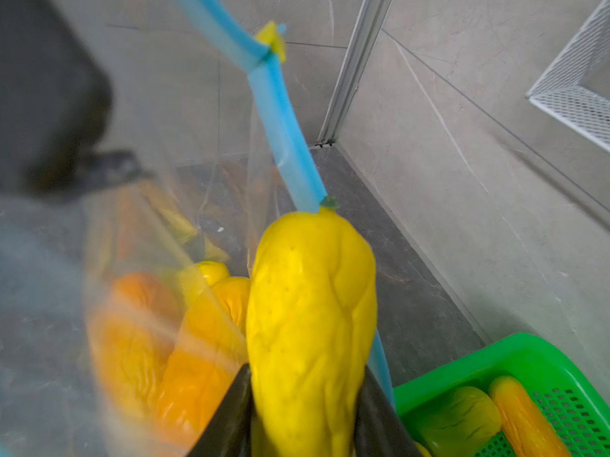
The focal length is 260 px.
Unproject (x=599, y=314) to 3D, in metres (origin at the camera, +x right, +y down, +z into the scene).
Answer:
(0.362, 0.099, 0.310)

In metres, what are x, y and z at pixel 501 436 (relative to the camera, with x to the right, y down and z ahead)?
(0.238, 0.235, 0.307)

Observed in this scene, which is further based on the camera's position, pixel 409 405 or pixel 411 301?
pixel 411 301

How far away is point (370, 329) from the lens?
0.238 feet

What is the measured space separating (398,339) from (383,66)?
47.6 cm

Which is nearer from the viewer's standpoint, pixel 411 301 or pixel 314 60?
pixel 411 301

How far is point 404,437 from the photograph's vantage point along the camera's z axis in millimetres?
61

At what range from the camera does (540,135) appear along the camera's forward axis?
327 millimetres

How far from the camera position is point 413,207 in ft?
1.681

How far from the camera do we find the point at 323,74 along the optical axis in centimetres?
53.4

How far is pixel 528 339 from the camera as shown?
0.313 meters

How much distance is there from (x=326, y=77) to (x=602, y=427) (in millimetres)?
634

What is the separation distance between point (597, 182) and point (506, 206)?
3.72 inches

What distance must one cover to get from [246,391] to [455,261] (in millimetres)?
477

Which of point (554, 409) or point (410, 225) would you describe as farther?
point (410, 225)

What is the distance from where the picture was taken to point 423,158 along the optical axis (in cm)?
47.3

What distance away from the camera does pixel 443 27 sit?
15.79 inches

